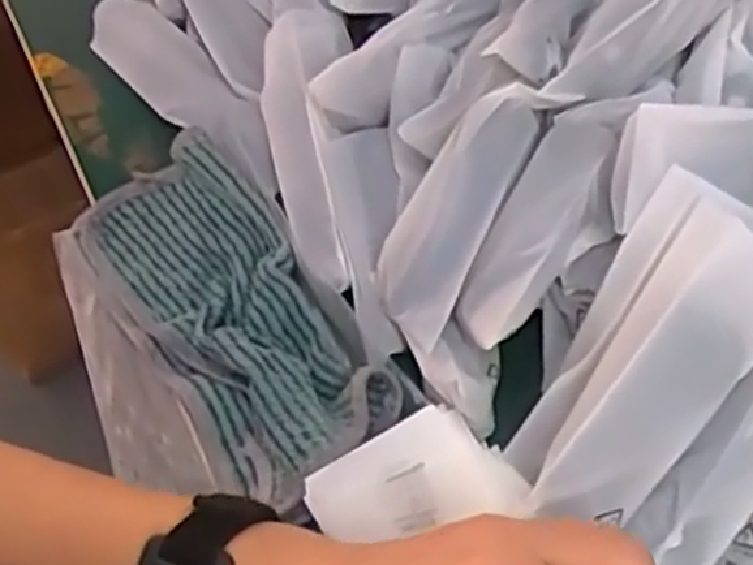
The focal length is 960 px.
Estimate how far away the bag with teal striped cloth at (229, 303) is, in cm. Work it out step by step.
Endpoints: (75, 220), (307, 517)
Physical size: about 18.5 cm
Apparent size = sqrt((307 - 75)^2 + (517 - 220)^2) = 377 px
Distance = focal length * physical size / apparent size = 960 * 18.5 / 377 = 47.1 cm
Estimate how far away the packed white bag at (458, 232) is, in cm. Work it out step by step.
Endpoints: (527, 86), (404, 334)
Physical size: about 12.6 cm
Apparent size = sqrt((527 - 404)^2 + (334 - 86)^2) = 277 px
Distance = focal length * physical size / apparent size = 960 * 12.6 / 277 = 43.7 cm
